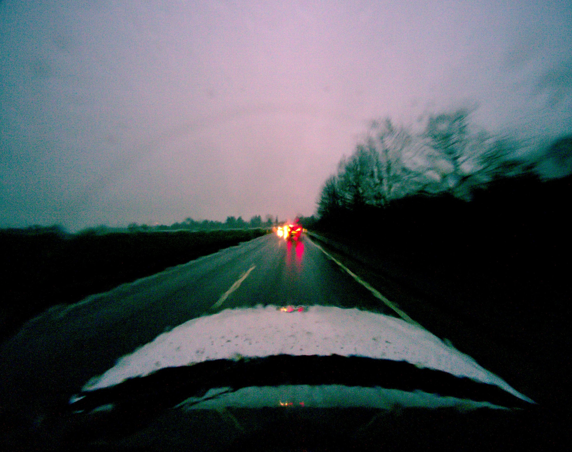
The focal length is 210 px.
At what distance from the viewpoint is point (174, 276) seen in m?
7.08

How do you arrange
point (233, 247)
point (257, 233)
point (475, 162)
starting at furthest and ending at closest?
point (257, 233) → point (233, 247) → point (475, 162)

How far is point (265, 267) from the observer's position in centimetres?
792

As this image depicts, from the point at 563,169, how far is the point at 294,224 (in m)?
18.5

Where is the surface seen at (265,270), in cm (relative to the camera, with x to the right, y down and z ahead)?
(-80, 150, 708)

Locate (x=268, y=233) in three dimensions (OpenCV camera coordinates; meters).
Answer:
(-5.10, 1.98, 50.58)

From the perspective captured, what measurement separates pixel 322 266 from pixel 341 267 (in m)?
0.82

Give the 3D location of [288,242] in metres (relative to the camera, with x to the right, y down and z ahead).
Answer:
(-0.22, 1.90, 23.48)

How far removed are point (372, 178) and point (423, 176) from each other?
647 centimetres

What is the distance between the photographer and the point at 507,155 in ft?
38.3

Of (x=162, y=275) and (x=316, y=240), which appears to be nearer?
(x=162, y=275)

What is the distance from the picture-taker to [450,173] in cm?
1405

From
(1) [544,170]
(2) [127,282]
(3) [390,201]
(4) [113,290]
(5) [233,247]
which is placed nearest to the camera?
(4) [113,290]

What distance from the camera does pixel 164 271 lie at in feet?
26.8

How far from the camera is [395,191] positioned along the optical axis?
2414cm

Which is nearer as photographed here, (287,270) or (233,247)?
(287,270)

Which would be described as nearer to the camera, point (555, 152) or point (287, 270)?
point (287, 270)

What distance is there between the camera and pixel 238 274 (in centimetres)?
671

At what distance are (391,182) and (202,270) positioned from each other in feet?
65.0

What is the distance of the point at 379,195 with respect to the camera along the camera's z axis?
19.7 meters

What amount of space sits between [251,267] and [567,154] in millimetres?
11970

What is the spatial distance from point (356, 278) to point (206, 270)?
5.15 meters

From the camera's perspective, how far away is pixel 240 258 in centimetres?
1044
